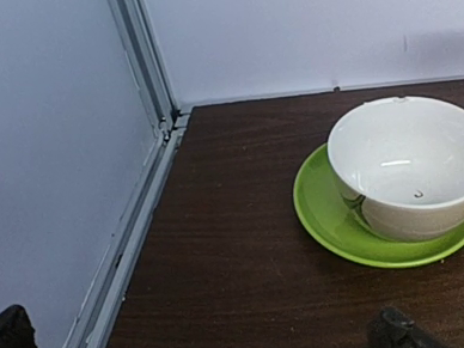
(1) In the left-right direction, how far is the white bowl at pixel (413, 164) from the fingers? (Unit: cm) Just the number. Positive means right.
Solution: 16.4
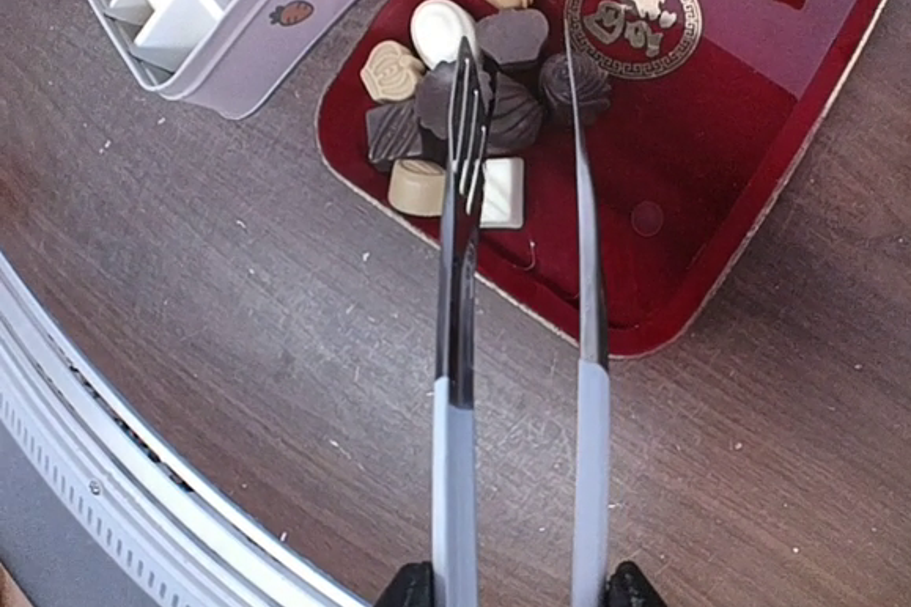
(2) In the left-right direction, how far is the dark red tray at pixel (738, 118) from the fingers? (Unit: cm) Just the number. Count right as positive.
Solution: 8.6
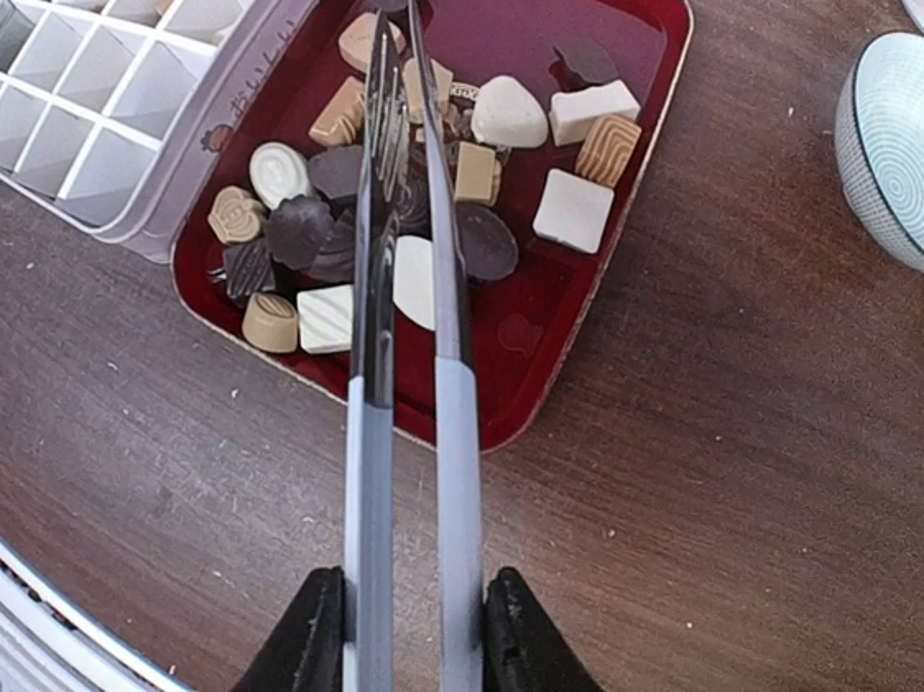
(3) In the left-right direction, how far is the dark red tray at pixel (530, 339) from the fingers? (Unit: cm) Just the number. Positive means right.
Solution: 4.8
